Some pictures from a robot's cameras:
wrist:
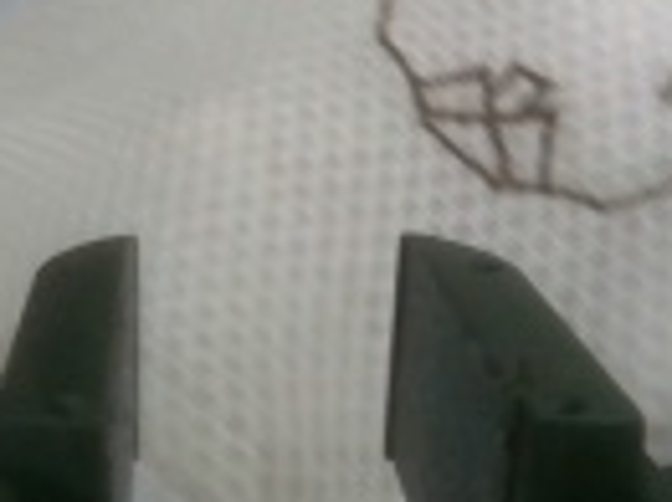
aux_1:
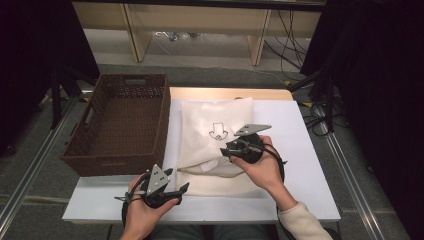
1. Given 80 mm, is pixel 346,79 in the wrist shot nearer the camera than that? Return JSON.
{"result": false}
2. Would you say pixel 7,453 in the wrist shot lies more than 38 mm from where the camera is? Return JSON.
{"result": true}
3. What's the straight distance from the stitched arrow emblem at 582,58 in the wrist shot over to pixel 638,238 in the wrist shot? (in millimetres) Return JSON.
{"result_mm": 29}
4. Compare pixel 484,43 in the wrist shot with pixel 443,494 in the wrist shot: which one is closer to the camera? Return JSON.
{"result": "pixel 443,494 in the wrist shot"}
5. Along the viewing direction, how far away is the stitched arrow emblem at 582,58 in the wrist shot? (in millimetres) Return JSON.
{"result_mm": 168}
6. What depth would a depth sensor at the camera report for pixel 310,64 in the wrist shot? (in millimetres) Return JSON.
{"result_mm": 170}
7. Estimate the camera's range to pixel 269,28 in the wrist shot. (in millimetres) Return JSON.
{"result_mm": 176}
